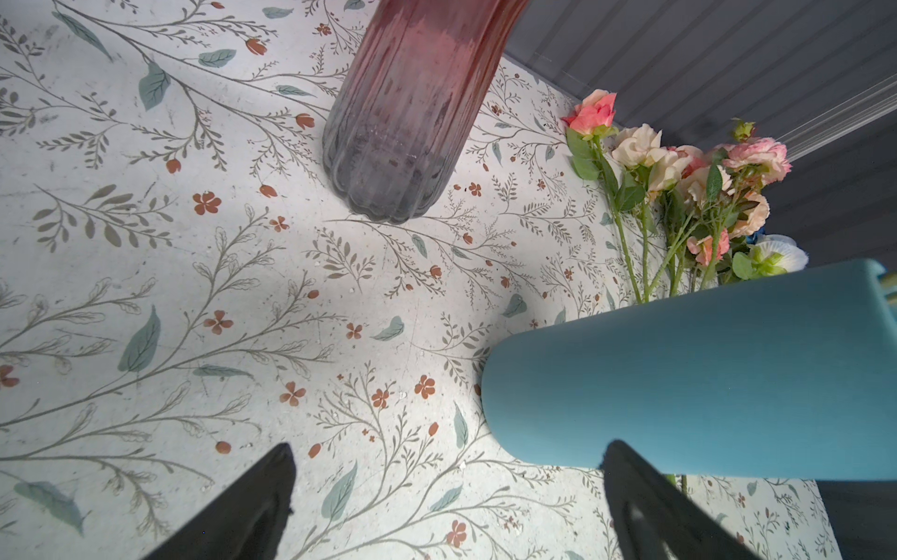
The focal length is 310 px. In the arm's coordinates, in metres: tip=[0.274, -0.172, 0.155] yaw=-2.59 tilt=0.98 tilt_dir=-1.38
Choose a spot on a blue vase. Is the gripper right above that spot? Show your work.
Blue vase: pixel (743, 380)
Spot straight below the gripper: (349, 443)
Gap right in the image ≈ 0.107 m
Gap up in the image ≈ 0.022 m
Image right, in the arm's axes = (cos(yaw), sin(yaw)) = (cos(-2.59), sin(-2.59)) = (-0.852, -0.524)
Image up, in the arm's axes = (-sin(yaw), cos(yaw)) = (0.524, -0.852)
Move = gap right * image right + gap up * image up = 0.107 * (-0.852, -0.524) + 0.022 * (0.524, -0.852) = (-0.080, -0.075) m
New position = tip + move = (0.274, -0.172) + (-0.080, -0.075) = (0.194, -0.247) m
Distance to move = sqrt((-0.080)^2 + (-0.075)^2) = 0.110 m
Lined up (within 0.02 m)? 0.110 >= 0.02, so no
